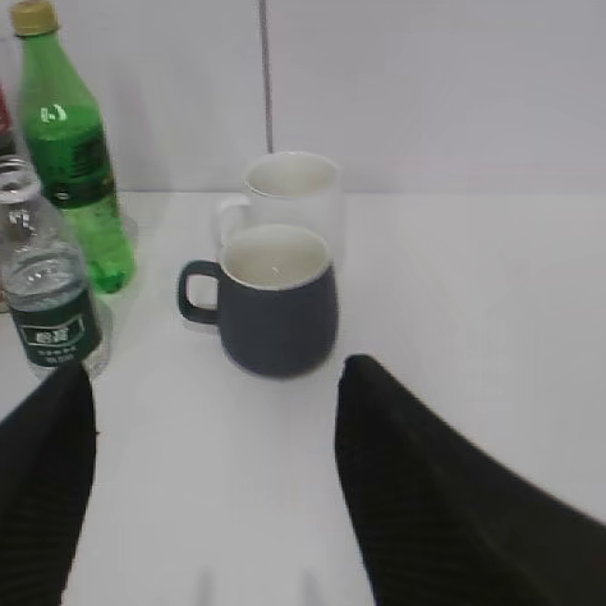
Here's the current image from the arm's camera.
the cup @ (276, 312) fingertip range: 27.6 centimeters.
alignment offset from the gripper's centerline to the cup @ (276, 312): 4.1 centimeters right, 11.1 centimeters down.
